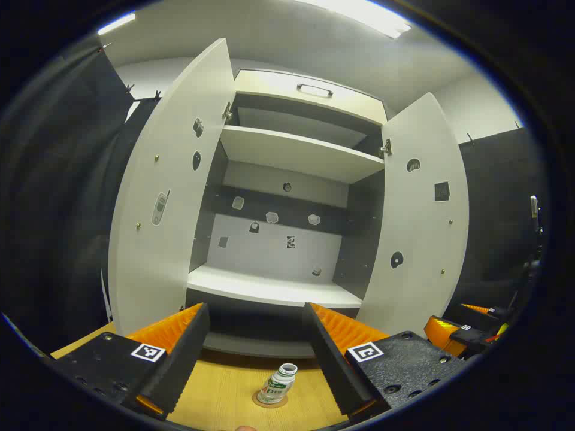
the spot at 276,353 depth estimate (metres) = 0.394
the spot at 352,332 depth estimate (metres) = 0.095
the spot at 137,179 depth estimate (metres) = 0.157
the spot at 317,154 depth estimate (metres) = 0.553
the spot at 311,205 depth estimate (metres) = 0.734
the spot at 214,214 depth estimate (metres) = 0.649
